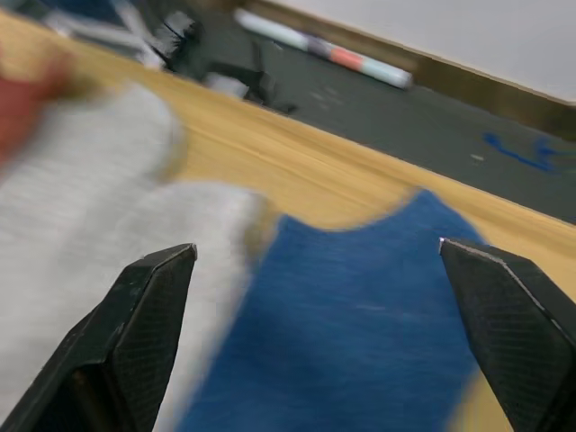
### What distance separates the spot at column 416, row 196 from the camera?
16.6 cm.

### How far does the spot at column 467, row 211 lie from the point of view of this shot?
16.0 cm.

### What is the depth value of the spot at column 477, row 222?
15.7 cm.

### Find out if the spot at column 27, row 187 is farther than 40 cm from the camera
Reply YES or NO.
NO.

